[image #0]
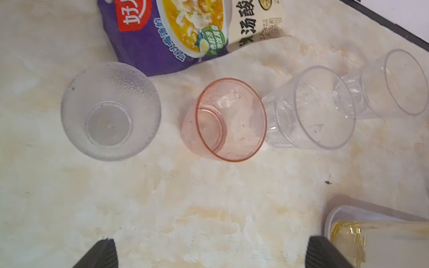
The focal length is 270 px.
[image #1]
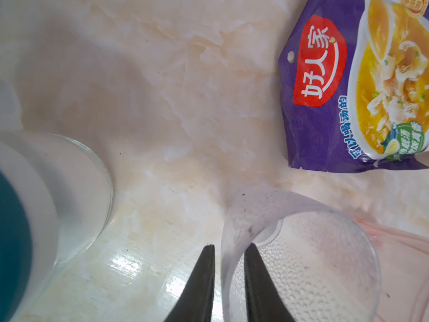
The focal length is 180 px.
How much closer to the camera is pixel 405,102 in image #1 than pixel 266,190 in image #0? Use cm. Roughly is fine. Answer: 20 cm
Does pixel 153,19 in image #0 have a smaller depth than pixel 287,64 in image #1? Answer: no
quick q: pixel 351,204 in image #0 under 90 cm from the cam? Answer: yes
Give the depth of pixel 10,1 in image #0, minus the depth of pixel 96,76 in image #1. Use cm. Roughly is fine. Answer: 12 cm
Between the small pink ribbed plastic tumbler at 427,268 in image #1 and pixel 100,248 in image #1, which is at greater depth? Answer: pixel 100,248 in image #1
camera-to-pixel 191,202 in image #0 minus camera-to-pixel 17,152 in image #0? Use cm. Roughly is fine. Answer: around 6 cm
